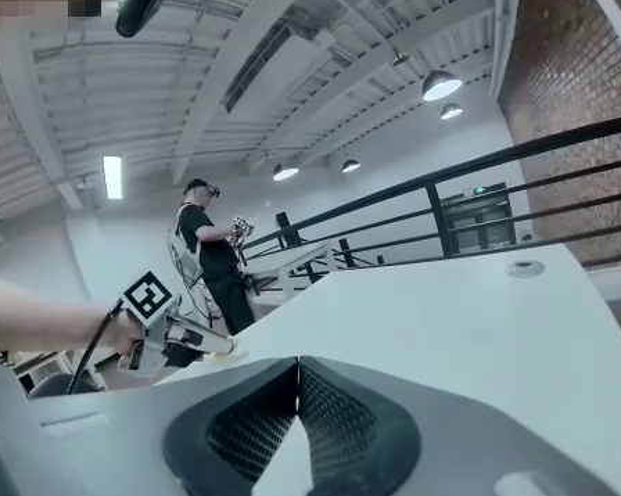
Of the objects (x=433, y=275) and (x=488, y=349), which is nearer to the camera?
(x=488, y=349)

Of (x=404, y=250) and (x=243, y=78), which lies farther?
(x=404, y=250)

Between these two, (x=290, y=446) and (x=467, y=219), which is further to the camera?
(x=467, y=219)

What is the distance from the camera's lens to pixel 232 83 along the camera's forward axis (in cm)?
211.6

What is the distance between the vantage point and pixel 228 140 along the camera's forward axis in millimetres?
3513

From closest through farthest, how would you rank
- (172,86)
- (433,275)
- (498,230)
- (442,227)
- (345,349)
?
(345,349) → (433,275) → (442,227) → (172,86) → (498,230)

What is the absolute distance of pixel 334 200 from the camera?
606.0 cm

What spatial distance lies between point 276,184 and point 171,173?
2.38m

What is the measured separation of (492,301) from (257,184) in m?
4.96

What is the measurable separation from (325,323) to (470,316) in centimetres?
23.7

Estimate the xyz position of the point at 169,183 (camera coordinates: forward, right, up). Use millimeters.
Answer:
(3559, -2738, 1287)

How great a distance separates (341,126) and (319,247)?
14.057 feet

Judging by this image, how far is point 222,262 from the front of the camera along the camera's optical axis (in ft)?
4.68

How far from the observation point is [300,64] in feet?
6.17

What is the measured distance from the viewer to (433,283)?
360mm

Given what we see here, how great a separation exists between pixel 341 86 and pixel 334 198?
11.523 ft

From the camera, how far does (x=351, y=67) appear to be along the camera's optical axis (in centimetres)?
246.6

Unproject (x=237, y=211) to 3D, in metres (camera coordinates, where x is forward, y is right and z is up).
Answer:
(4.378, -1.574, 0.806)

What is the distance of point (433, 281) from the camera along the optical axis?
36.5 cm

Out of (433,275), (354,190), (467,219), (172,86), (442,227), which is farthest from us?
(354,190)

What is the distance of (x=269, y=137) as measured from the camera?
156.45 inches

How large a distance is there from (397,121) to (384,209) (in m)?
2.37

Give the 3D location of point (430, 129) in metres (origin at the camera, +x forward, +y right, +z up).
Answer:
(4.423, 2.945, 2.921)
